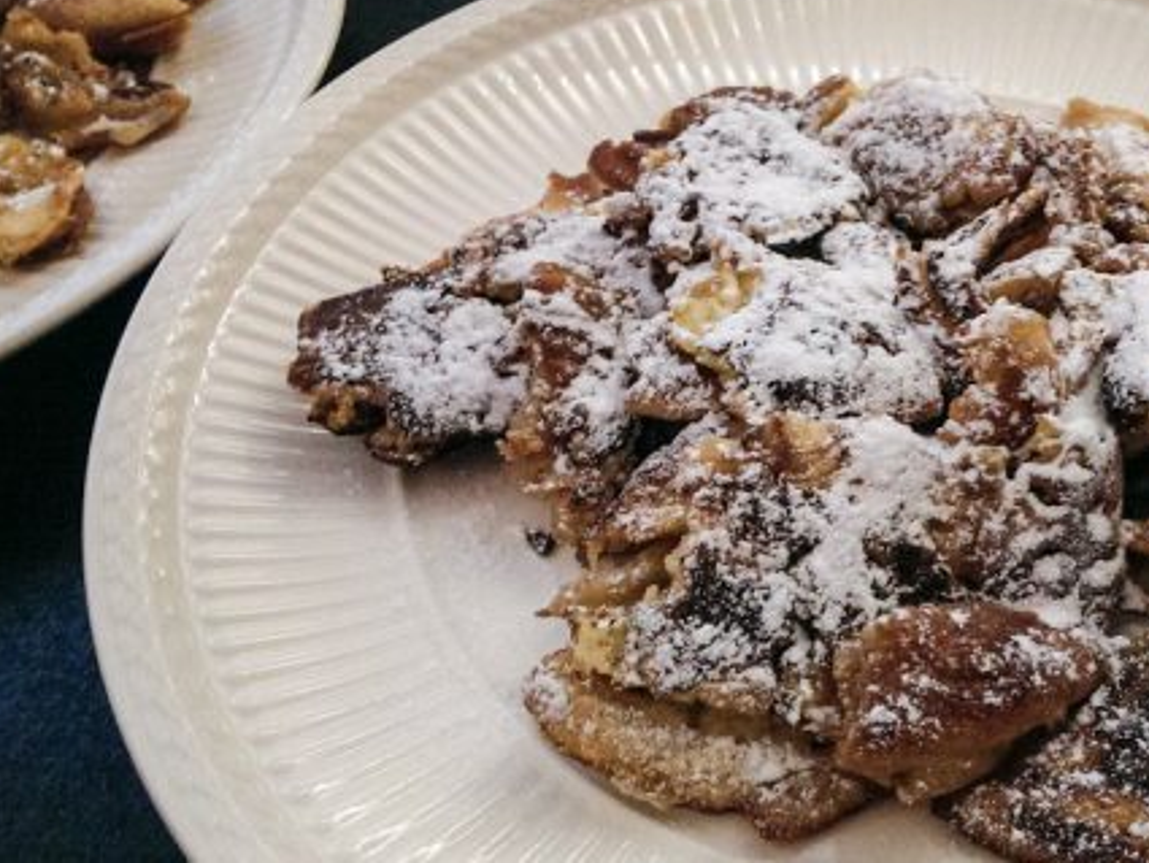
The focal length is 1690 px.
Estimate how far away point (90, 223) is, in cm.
36.2
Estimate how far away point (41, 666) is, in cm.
31.0
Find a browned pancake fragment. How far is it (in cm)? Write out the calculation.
Pixel: (690, 753)
Opposite edges: (525, 696), (852, 810)
Span in the image = √((852 - 525)² + (810 - 696)²) = 346 px
Physical span ≈ 5.3 cm
Depth = focal length · physical span / span in the image = 1690 · 5.3 / 346 = 25.9 cm
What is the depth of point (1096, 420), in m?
0.280
